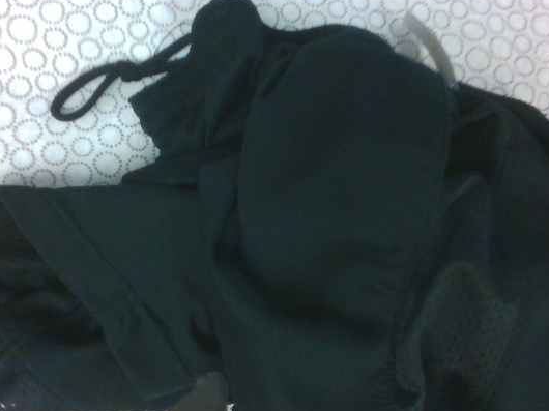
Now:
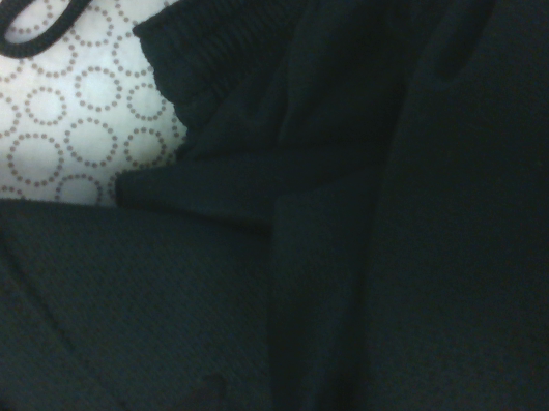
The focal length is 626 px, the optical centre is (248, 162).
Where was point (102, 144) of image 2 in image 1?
[113, 165]
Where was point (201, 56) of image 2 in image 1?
[164, 111]
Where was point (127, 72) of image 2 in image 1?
[126, 126]
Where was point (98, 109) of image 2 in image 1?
[111, 146]
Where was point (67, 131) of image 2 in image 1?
[94, 159]
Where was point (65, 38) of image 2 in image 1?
[92, 110]
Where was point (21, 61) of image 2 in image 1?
[68, 124]
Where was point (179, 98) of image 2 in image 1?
[154, 132]
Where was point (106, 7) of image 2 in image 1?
[113, 93]
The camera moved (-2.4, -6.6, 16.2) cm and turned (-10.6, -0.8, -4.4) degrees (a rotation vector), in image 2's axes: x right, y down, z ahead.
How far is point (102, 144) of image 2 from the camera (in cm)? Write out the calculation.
Match in image 1: (113, 165)
Lens distortion: small
Without the rotation = (113, 165) rotated by (10.6, 0.8, 4.4) degrees = (124, 38)
Shift in y = 38 - 144 = -106 px
Pixels from centre = 38 - 162 = -124 px
Depth = (focal length * move down - pixels from centre * move ahead) / shift = (626 * (-6.6) - (-124) * 16.2) / (-106) = (-4131.6 - (-2008.8)) / (-106) = -2122.8 / (-106) = 20.0 cm
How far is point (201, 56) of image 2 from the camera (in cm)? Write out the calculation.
Match in image 1: (164, 111)
Lens distortion: small
Without the rotation = (164, 111) rotated by (10.6, 0.8, 4.4) degrees = (179, -15)
Shift in y = -15 - 56 = -71 px
Pixels from centre = -15 - 162 = -177 px
Depth = (focal length * move down - pixels from centre * move ahead) / shift = (626 * (-6.6) - (-177) * 16.2) / (-71) = (-4131.6 - (-2867.4)) / (-71) = -1264.2 / (-71) = 17.8 cm
